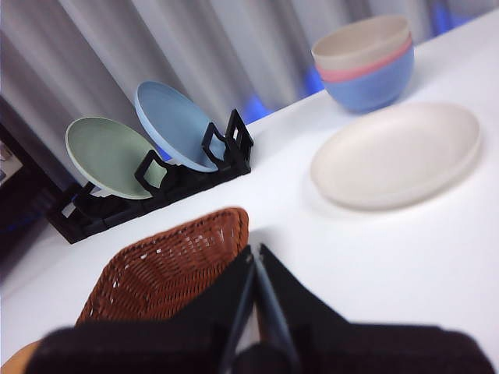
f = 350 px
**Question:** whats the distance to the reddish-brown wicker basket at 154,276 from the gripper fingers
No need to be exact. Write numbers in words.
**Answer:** thirty-seven centimetres

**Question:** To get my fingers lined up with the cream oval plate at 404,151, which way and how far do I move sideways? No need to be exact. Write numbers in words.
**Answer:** nineteen centimetres to the right

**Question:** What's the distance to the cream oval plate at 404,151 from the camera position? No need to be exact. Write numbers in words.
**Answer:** forty-five centimetres

